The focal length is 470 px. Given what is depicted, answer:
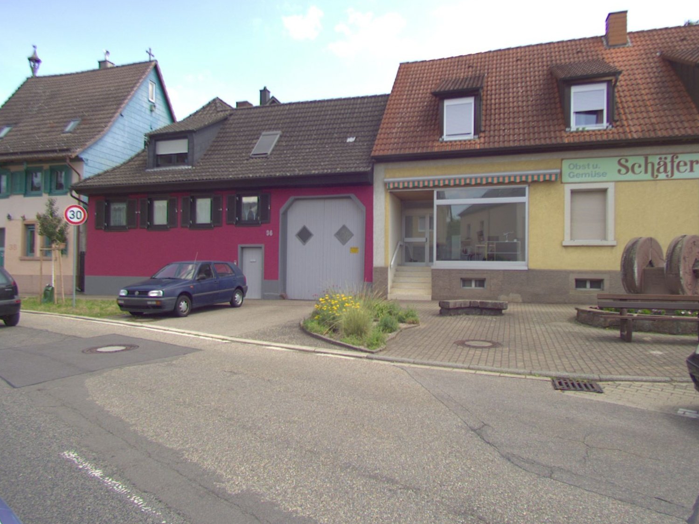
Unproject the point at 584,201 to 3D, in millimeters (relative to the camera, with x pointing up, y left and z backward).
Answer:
(1775, -7091, -14083)

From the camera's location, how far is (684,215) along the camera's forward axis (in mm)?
13132

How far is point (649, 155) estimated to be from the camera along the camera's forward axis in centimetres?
1341

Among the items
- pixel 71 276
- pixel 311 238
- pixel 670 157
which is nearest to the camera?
pixel 670 157

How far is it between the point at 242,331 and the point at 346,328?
8.43 feet

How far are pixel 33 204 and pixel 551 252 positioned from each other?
71.7 ft

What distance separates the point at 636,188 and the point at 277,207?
11.6 m

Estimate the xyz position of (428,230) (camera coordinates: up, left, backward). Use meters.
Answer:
(1.14, -2.98, -17.63)

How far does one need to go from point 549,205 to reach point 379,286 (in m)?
5.87

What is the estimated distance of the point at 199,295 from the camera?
12.4 metres

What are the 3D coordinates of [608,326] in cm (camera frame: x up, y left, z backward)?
(-127, -525, -945)

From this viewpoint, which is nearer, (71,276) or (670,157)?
(670,157)

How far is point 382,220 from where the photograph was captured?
15.9m

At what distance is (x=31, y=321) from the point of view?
32.7 feet

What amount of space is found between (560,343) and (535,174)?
25.7ft

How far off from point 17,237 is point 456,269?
1966 centimetres

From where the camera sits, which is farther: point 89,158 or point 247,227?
point 89,158

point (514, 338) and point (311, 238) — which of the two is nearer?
point (514, 338)

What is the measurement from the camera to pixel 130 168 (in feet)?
65.8

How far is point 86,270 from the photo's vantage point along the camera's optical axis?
65.3ft

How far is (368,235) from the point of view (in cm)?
1608

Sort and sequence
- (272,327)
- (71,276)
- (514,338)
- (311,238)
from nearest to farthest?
(514,338), (272,327), (311,238), (71,276)

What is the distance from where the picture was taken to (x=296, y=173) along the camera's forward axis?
16.3 m
